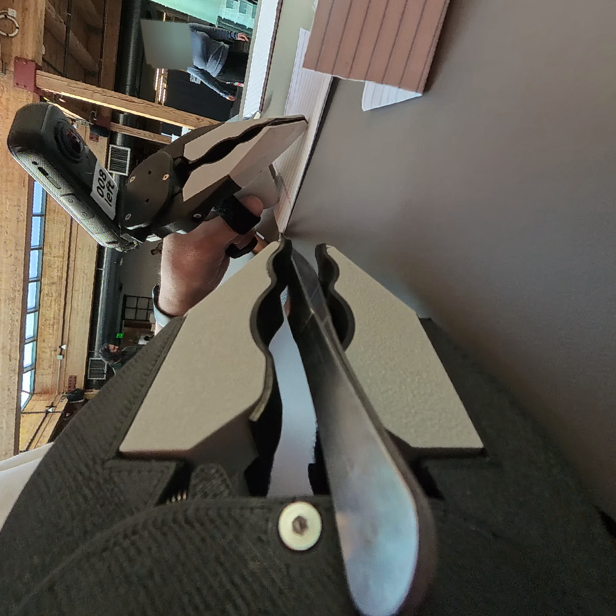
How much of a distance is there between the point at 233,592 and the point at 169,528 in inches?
0.49

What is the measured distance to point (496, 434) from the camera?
69 mm

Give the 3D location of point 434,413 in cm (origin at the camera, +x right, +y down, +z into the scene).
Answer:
(2.5, 2.0, 7.2)

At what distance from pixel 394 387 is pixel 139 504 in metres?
0.050

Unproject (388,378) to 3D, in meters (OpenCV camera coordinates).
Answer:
(0.017, 0.015, 0.079)

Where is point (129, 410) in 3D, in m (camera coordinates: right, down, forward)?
(-0.035, 0.020, 0.073)

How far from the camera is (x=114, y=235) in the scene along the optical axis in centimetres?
28.2

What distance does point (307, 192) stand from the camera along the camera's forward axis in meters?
0.228

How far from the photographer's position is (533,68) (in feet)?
0.281

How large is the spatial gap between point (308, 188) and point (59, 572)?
21.2 cm

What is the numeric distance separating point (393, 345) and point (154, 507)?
0.057 metres

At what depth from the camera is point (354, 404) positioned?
0.229ft

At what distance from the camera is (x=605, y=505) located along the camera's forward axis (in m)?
0.068

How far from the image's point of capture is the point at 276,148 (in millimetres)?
239

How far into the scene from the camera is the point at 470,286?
0.100 meters

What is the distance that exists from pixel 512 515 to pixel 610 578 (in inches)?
0.48

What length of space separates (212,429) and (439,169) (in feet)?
0.337

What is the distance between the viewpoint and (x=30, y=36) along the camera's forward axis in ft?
12.902
